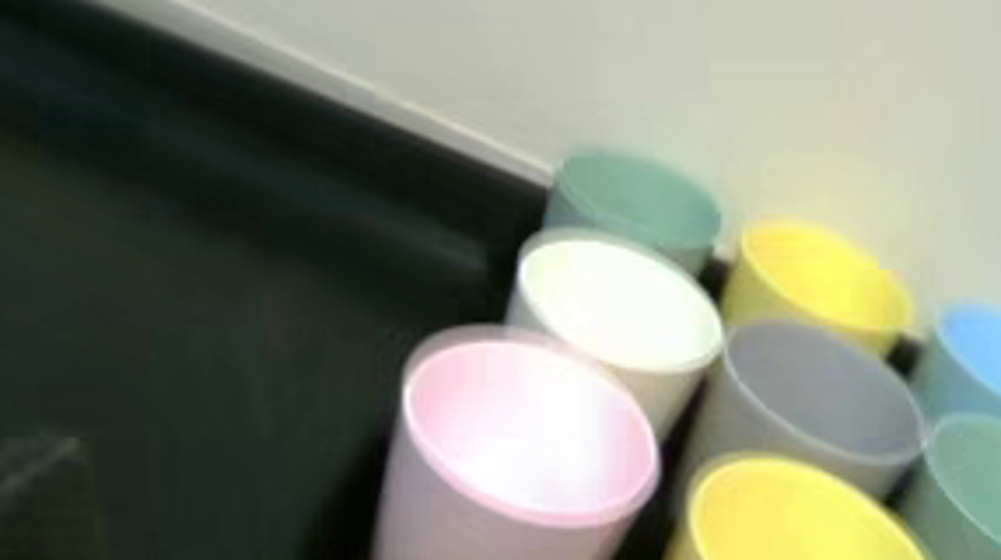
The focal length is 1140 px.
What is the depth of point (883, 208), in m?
0.502
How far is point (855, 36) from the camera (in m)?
0.485
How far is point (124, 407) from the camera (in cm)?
40.8
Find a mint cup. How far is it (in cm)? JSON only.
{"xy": [992, 481], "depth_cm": 39.4}
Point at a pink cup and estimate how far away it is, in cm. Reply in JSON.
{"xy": [523, 456], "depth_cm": 35.9}
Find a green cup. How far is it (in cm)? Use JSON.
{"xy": [624, 194], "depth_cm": 50.8}
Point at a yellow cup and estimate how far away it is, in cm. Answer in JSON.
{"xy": [859, 292], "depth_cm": 48.4}
